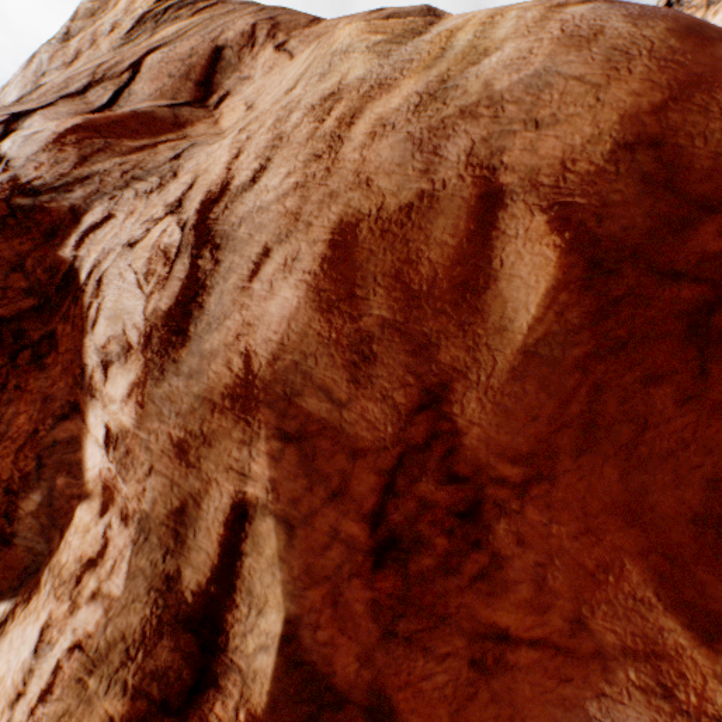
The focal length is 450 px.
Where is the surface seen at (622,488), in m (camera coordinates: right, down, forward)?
(2.07, 0.99, 3.47)

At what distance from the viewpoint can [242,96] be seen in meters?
8.40

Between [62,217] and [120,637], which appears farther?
[62,217]

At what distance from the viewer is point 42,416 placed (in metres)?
5.72

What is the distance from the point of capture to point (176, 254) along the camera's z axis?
5.03 metres

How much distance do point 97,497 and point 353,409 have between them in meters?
3.24

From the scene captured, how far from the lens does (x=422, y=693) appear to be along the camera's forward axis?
3.67 m

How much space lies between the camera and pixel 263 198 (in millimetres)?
4595

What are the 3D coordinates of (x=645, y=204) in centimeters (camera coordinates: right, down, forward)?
(220, -121, 327)

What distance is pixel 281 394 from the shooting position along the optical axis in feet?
13.7

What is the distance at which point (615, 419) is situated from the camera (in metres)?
3.39

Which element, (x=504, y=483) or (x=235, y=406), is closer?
(x=504, y=483)

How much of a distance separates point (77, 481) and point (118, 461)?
824mm

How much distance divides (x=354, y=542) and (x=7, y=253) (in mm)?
6098

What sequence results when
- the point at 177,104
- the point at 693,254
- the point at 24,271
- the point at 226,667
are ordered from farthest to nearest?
the point at 177,104
the point at 24,271
the point at 226,667
the point at 693,254

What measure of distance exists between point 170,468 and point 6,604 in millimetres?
2815

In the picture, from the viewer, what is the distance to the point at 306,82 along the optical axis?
5689 mm

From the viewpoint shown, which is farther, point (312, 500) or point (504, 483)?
point (312, 500)

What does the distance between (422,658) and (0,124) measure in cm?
1133

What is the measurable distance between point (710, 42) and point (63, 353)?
752 centimetres

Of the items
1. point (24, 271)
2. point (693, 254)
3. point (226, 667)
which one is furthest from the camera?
point (24, 271)

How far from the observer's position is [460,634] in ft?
12.1

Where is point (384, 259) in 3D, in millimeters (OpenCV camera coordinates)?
(213, -896, 3873)
